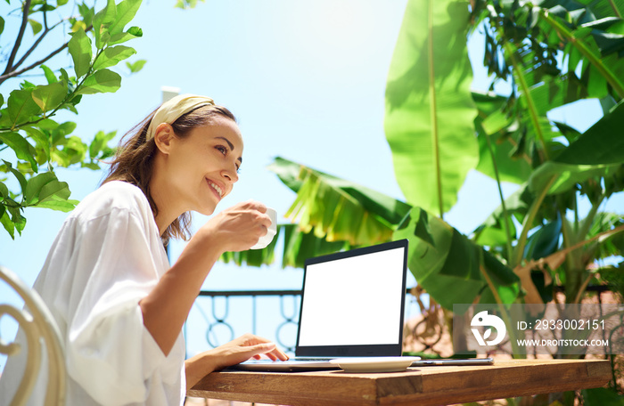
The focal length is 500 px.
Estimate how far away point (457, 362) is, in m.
1.133
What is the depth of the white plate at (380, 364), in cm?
86.6
